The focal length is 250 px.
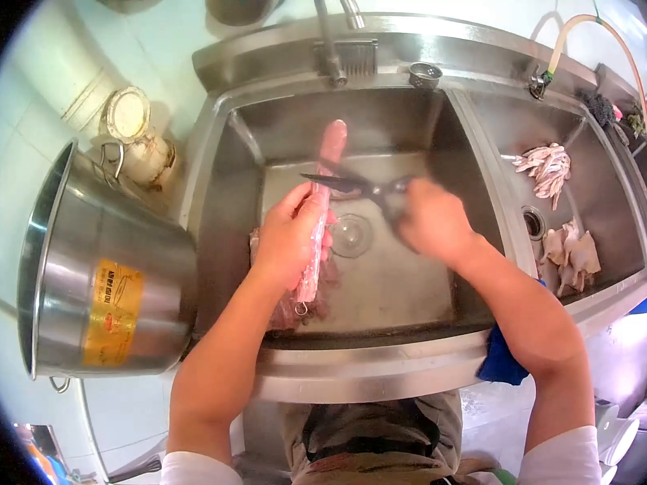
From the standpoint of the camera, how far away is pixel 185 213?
40.9 cm

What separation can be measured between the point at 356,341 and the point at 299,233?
332 millimetres

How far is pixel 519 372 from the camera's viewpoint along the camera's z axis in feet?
0.765

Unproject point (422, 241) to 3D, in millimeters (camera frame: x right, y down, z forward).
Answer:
(127, -1, 305)

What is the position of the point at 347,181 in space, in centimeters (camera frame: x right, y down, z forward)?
(2.9, -7.4, 29.4)

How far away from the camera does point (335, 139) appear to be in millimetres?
277

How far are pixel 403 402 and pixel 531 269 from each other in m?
0.345

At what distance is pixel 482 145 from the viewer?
0.369 m

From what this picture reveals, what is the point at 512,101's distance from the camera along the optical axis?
463 millimetres

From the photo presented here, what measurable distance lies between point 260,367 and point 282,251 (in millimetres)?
378

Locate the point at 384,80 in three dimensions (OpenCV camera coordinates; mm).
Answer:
(132, -364, 461)

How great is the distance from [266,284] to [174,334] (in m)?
0.135

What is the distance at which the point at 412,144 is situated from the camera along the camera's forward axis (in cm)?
59.3

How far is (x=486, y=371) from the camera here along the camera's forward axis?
0.829ft

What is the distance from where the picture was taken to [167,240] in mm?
286

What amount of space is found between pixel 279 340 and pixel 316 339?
8.1cm

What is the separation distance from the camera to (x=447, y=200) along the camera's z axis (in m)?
0.287
